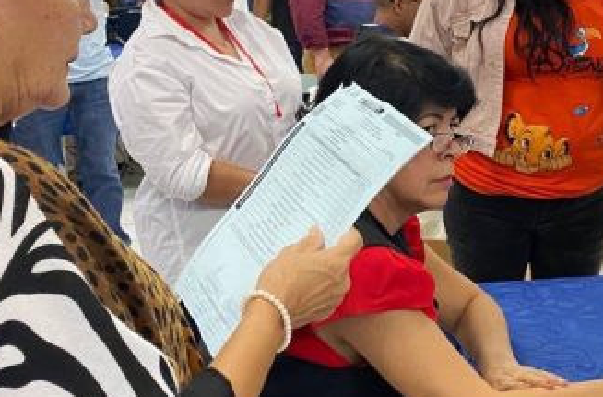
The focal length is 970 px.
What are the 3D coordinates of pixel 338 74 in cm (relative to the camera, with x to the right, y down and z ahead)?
(5, -18, 140)

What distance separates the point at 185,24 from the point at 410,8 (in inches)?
56.8

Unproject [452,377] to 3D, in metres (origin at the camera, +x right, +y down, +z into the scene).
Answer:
(0.18, 0.22, 1.17)

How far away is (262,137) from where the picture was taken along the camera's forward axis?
202cm

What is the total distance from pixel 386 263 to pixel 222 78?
89 centimetres

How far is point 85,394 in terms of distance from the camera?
70 centimetres

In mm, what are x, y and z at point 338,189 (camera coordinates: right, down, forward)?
(40, -10, 1040)

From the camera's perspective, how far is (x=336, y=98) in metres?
1.14

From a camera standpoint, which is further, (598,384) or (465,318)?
(465,318)

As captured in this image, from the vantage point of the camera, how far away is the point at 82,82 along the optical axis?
362cm

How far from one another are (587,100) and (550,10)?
8.1 inches

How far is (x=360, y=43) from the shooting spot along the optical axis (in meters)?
1.40

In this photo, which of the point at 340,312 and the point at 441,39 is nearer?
the point at 340,312

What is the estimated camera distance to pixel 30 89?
0.83 meters

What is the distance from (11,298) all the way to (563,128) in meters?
1.52

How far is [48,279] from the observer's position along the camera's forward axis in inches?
27.6

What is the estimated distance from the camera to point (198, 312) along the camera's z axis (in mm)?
1103

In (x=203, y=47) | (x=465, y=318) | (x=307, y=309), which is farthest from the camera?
(x=203, y=47)

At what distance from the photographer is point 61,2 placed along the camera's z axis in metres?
0.82

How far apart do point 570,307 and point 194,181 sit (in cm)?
75

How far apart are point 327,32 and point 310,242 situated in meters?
3.33

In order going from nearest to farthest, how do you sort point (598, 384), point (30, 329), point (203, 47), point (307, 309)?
point (30, 329) < point (307, 309) < point (598, 384) < point (203, 47)

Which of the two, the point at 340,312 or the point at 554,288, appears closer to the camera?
the point at 340,312
